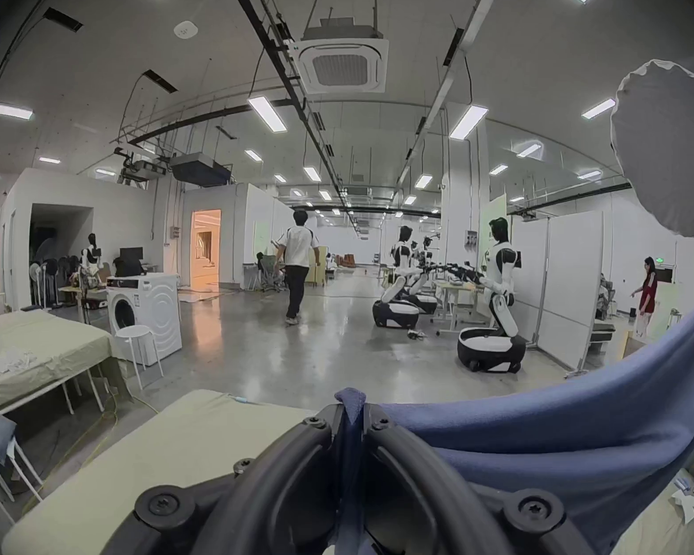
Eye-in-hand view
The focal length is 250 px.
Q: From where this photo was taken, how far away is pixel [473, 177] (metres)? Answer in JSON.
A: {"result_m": 5.419}
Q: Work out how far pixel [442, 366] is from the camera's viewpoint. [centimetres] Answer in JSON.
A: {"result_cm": 236.3}
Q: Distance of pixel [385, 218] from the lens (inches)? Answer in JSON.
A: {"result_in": 313.7}
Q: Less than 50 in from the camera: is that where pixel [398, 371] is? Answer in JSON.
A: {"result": false}
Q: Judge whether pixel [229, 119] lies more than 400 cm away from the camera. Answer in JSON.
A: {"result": true}
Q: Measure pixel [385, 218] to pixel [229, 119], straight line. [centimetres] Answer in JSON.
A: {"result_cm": 584.5}
